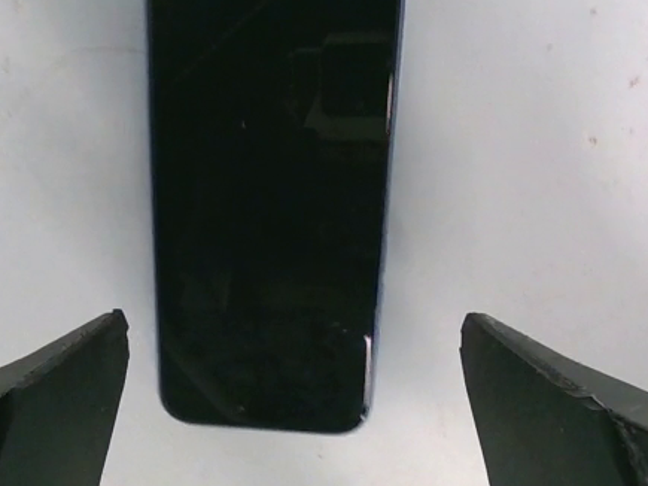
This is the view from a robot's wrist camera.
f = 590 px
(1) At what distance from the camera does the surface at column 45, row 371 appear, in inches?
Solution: 4.0 in
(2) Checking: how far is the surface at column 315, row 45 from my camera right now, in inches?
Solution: 6.4 in
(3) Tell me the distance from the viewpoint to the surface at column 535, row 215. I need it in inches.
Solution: 7.0 in
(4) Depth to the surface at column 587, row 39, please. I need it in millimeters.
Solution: 163 mm
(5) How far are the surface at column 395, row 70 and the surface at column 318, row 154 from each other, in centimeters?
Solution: 3.2 cm
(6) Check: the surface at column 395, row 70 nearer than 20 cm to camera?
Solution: yes
